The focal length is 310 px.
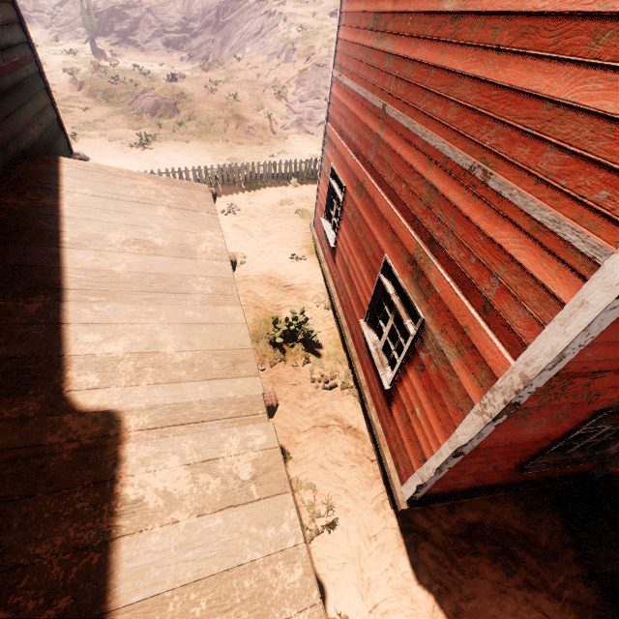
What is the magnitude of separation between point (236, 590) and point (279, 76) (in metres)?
26.0

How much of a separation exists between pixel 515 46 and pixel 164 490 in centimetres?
393

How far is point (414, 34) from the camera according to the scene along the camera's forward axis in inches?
150

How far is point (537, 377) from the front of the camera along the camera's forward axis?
7.64 ft

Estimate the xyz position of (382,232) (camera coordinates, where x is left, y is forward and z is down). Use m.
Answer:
(-1.16, 4.92, -1.22)

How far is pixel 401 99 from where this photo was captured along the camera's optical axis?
4.15 m

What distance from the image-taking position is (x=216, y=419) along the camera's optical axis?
214cm

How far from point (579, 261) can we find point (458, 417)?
189cm

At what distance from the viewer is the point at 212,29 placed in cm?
3203

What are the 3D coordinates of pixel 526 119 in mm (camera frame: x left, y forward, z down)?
(-1629, 2322, -1426)

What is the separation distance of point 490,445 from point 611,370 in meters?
1.34

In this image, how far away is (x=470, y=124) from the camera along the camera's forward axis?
2.91 meters

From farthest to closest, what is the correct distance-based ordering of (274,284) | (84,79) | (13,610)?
(84,79) → (274,284) → (13,610)

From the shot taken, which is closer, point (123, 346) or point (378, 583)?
point (123, 346)

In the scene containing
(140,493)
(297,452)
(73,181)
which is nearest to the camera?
(140,493)

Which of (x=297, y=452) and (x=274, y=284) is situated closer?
(x=297, y=452)

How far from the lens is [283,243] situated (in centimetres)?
1067

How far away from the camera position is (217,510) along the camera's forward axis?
5.68 feet

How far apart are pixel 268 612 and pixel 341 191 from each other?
23.6ft

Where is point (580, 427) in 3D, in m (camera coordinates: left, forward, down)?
(-2.89, 3.29, 1.26)

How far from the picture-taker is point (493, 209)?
2684 millimetres

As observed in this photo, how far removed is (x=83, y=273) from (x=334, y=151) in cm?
638

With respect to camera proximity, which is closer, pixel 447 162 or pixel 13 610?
pixel 13 610
